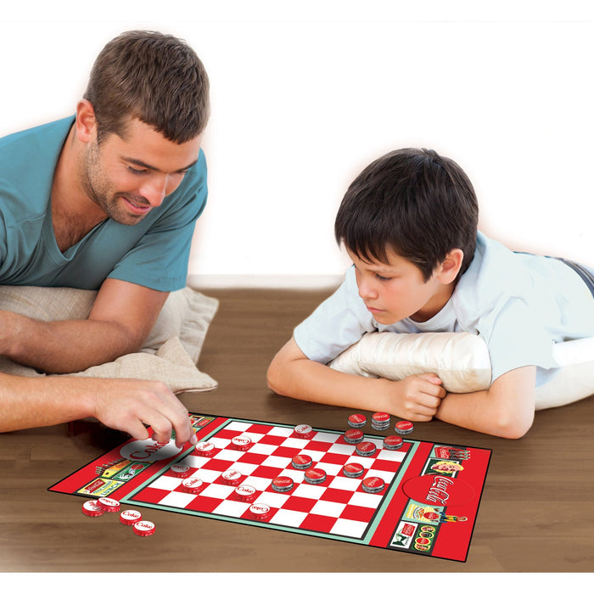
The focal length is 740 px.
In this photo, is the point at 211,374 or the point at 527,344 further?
the point at 211,374

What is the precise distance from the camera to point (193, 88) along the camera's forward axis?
63.5 inches

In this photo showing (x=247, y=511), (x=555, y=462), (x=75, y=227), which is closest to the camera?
(x=247, y=511)

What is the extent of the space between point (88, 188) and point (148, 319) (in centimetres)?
41

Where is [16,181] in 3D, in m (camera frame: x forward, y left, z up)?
(1.73, 0.66, 0.27)

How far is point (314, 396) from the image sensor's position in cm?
176

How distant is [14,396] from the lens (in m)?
1.47

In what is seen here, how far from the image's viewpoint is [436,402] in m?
1.64

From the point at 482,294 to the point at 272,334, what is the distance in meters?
0.95

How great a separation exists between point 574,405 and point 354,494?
2.53 ft

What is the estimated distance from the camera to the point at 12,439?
5.09 ft

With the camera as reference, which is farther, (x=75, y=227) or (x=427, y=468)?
(x=75, y=227)

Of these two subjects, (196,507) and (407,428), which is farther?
(407,428)

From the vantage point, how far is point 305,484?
4.41 feet

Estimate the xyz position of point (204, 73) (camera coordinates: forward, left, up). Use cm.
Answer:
(169, 21, 51)

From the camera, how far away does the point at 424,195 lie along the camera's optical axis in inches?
60.8

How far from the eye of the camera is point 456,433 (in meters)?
1.60

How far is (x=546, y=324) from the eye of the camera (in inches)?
68.9

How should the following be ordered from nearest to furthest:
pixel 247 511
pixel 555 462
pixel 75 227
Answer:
pixel 247 511, pixel 555 462, pixel 75 227

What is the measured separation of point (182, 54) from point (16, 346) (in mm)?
760

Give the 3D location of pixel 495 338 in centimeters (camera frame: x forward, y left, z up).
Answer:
(160, -43, -9)

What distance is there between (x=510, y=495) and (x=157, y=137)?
3.28ft

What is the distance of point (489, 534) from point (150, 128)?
3.40 feet
